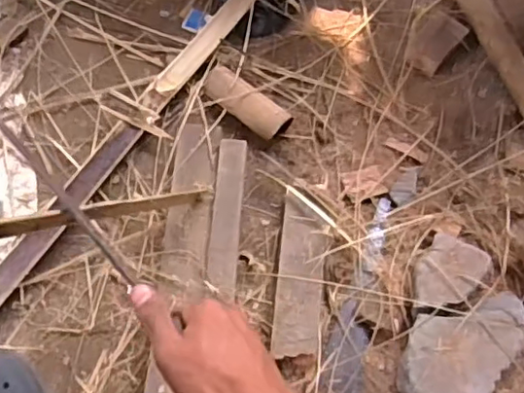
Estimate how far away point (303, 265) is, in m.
0.800
